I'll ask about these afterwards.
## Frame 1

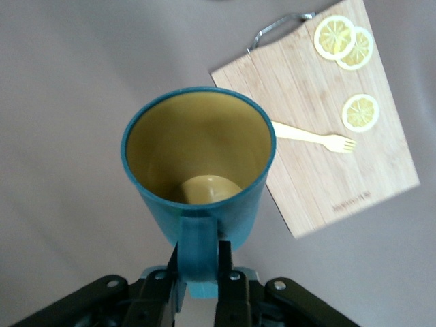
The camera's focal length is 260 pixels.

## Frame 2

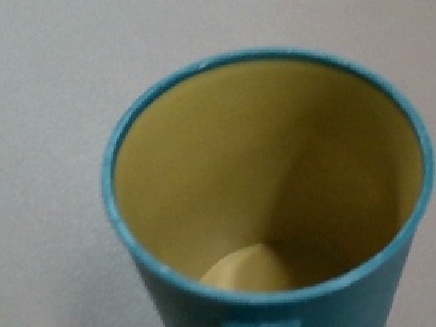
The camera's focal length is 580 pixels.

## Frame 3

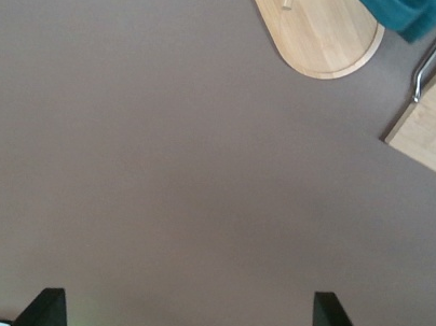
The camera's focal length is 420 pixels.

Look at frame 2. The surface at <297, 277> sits 22 cm from the camera.
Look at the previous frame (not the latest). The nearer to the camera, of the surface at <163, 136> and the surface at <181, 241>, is the surface at <163, 136>.
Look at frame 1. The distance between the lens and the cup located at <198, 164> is 21 cm.
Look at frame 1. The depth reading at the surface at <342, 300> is 56 cm.
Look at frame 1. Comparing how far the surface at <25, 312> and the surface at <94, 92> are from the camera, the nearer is the surface at <94, 92>.
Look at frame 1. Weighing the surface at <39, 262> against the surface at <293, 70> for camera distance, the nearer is the surface at <293, 70>.
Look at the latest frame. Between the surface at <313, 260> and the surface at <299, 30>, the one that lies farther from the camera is the surface at <313, 260>.
